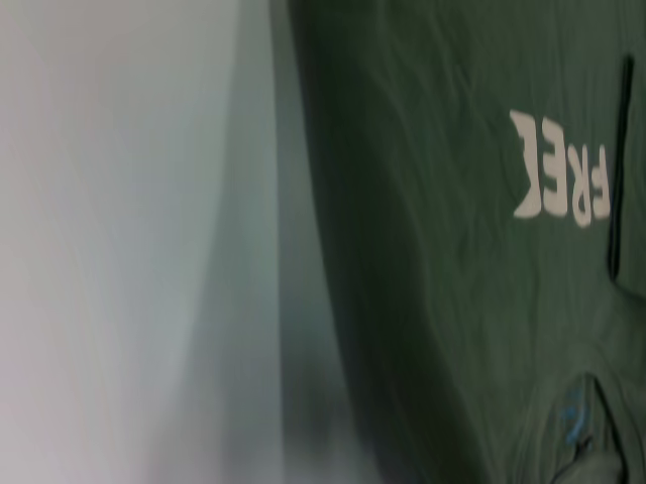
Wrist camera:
In camera coordinates, the spot at pixel (179,97) has a depth of 17.0 centimeters.
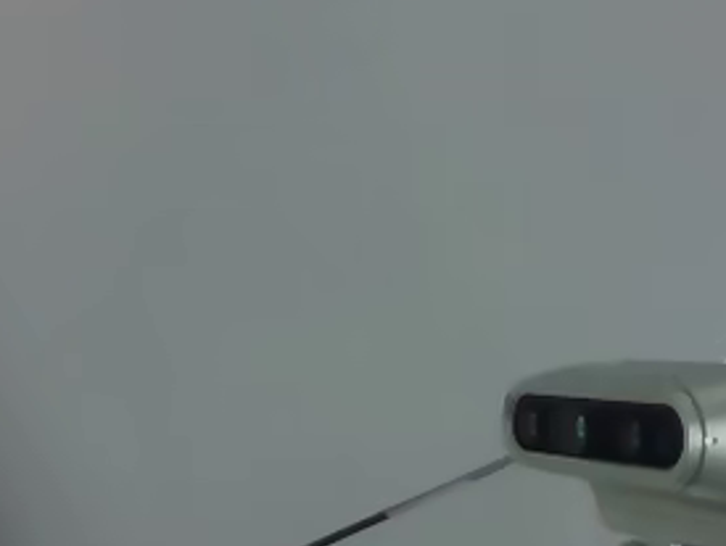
In camera coordinates, the spot at pixel (542,346) has a depth of 76.4 centimeters.
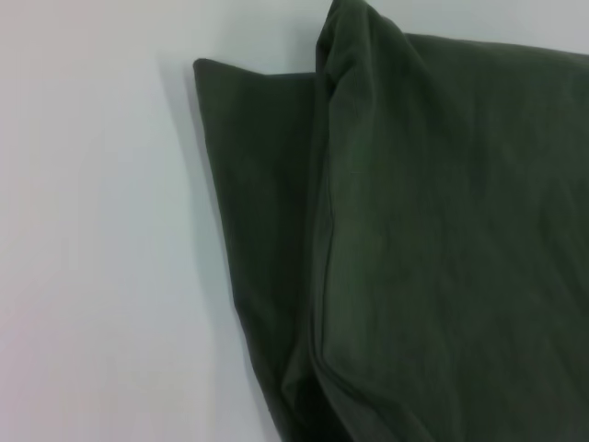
In camera coordinates, the shirt near (433,239) has a depth of 23.9 centimeters.
